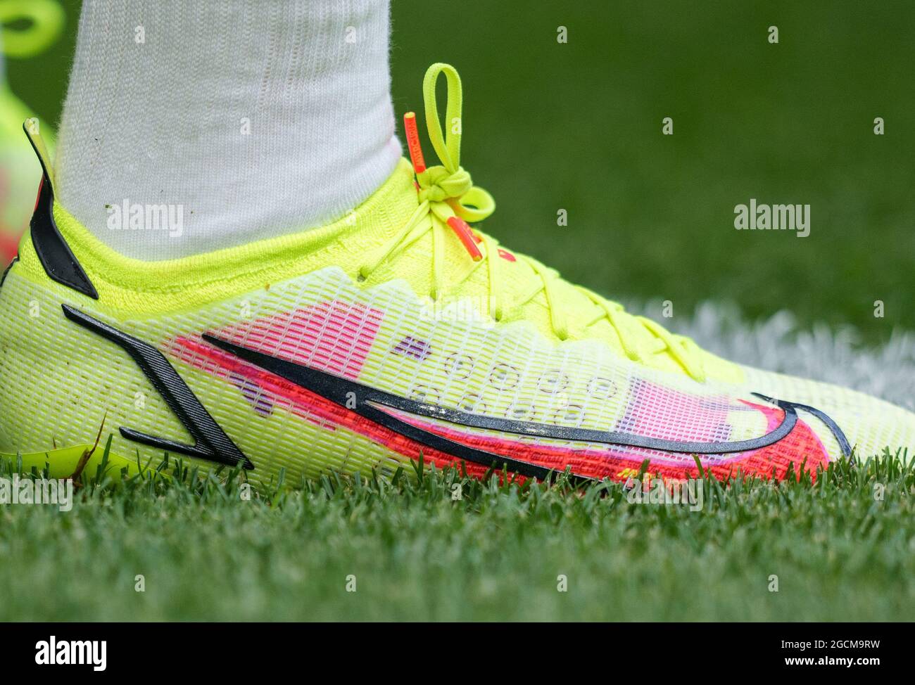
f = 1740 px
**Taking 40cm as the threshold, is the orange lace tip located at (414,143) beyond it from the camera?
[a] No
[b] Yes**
b

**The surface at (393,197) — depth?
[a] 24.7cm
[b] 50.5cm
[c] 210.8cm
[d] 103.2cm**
b

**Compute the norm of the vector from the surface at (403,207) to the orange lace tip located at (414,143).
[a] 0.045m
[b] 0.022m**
b

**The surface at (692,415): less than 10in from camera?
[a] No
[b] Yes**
a

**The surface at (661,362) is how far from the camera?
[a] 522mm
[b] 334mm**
a

